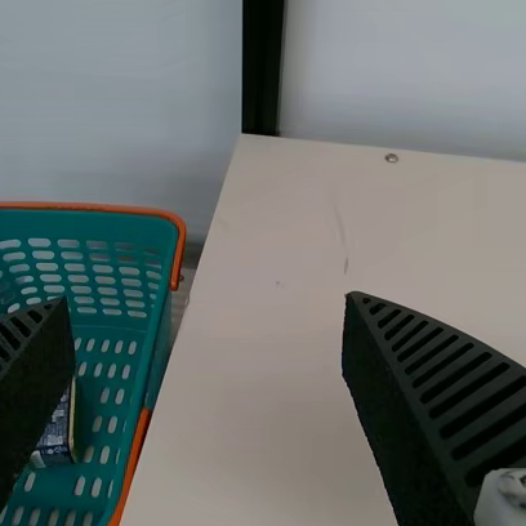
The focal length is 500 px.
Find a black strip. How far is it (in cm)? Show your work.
Pixel: (267, 99)
Edges: (242, 66), (279, 68)
Apparent size = √((279 - 242)² + (68 - 66)²) = 37 px
Physical size ≈ 3.8 cm
Depth = focal length × physical size / apparent size = 500 × 3.8 / 37 = 51.4 cm
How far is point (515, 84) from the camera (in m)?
0.526
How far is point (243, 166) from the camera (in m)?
0.527
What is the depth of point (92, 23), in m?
0.552
